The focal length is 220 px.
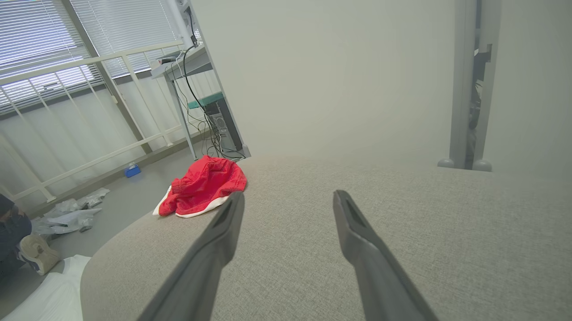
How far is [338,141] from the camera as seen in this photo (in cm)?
76.3

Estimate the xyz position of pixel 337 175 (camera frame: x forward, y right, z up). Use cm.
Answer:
(36.4, 8.4, 0.4)

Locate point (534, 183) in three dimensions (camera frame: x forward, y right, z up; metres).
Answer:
(0.238, 0.283, -0.006)

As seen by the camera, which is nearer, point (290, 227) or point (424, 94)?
point (290, 227)

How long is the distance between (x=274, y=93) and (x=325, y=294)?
793 millimetres

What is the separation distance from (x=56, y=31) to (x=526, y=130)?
8.756 feet

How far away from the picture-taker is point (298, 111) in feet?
2.670

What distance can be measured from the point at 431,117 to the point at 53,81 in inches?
97.70

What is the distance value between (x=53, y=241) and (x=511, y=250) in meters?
2.194

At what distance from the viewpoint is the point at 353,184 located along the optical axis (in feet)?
1.070

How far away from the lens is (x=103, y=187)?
6.598 feet

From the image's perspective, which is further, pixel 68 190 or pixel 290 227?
pixel 68 190

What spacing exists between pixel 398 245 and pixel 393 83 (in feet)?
1.595

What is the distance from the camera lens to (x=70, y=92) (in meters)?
1.698

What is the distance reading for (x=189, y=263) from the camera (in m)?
0.065

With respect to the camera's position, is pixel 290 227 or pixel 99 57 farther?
pixel 99 57

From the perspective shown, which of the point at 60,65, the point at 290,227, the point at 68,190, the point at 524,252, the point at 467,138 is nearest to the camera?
the point at 524,252

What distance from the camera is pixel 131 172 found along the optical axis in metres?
2.090

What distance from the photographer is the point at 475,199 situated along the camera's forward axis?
0.235 meters

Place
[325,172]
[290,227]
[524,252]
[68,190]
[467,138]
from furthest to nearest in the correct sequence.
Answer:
[68,190] → [467,138] → [325,172] → [290,227] → [524,252]

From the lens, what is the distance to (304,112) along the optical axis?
79.8cm

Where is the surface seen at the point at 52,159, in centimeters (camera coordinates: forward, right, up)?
(175.1, -193.7, 15.9)

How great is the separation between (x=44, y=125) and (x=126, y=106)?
1.994 ft
